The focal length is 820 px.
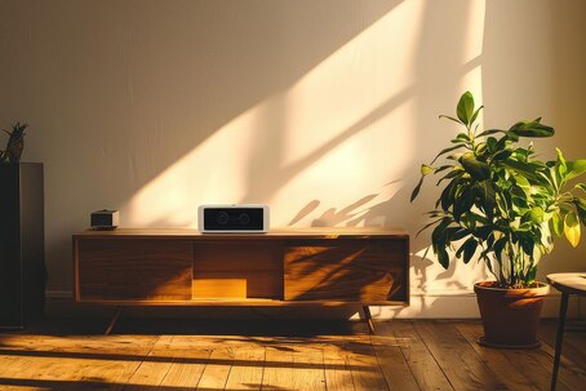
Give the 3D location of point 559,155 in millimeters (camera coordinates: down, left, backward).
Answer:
(-187, -1243, -3805)

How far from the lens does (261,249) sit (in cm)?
410

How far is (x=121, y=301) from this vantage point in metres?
4.07

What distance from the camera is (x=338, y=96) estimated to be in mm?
4350

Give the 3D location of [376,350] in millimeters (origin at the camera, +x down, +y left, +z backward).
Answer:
(706, -380, -3758)

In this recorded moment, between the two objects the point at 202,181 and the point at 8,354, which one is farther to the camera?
the point at 202,181

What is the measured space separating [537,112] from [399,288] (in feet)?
3.97

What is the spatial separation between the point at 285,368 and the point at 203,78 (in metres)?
1.70

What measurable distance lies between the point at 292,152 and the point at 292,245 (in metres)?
0.59

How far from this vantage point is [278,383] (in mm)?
3212

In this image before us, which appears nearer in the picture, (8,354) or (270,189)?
(8,354)

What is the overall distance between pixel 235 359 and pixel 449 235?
1133mm

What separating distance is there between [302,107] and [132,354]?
1.56 meters

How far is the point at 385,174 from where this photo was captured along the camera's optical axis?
4.36 m

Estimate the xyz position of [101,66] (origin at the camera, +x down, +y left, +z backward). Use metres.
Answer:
(-0.69, 1.03, -4.39)

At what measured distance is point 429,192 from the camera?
4331 millimetres

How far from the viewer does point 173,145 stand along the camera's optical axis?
439 centimetres

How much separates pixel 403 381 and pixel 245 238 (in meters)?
1.14

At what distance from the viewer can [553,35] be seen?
429 cm

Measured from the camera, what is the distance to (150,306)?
4.33m

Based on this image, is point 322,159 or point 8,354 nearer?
point 8,354
